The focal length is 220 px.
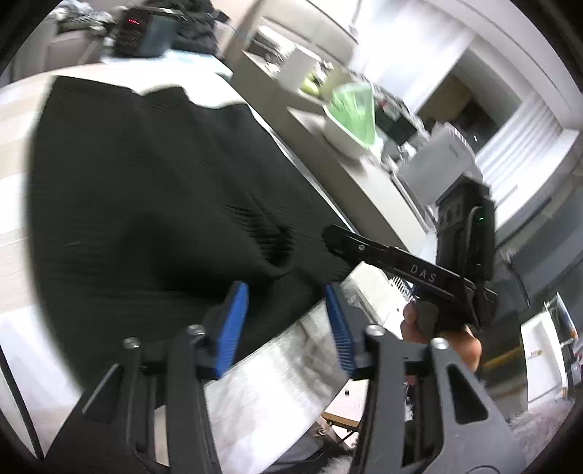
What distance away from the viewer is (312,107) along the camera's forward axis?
0.622m

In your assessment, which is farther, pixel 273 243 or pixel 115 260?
pixel 273 243

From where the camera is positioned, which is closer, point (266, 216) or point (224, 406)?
point (224, 406)

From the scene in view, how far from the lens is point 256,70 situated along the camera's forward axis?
613 millimetres

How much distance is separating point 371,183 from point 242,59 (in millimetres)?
715

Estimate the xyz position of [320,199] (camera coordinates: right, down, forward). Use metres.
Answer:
(0.053, -0.051, 0.350)

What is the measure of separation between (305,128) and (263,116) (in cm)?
26.1

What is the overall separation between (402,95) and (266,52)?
2.186 metres

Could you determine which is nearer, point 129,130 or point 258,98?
point 129,130

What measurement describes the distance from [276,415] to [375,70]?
13.166 feet

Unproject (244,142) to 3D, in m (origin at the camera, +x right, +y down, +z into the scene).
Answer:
(-0.071, -0.152, 0.357)

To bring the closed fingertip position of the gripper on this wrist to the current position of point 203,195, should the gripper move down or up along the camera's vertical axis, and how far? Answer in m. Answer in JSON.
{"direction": "up", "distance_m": 0.077}

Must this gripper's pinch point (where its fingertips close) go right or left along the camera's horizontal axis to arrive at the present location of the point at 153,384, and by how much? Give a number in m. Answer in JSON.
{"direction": "left", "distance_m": 0.041}

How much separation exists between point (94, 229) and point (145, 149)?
0.135 metres

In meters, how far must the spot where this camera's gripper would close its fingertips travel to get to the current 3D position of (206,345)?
0.068

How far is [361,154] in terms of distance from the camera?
13.94 inches

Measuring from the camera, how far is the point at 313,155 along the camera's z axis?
38.5cm

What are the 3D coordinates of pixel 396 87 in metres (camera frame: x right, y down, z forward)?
(1.687, -2.207, 2.618)

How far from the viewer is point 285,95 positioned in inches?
22.10

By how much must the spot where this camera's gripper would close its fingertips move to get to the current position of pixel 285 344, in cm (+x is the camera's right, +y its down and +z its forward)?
(-0.1, 7.4, 6.9)

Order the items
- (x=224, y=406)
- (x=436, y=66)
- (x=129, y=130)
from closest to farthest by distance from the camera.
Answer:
(x=224, y=406), (x=129, y=130), (x=436, y=66)

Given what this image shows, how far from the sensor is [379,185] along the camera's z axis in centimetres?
40.7

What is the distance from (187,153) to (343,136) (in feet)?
0.801

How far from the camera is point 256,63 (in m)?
0.615

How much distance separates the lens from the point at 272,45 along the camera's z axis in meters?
1.717

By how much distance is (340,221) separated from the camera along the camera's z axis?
33.8cm

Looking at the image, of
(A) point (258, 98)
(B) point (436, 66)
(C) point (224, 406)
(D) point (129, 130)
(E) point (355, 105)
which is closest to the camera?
(C) point (224, 406)
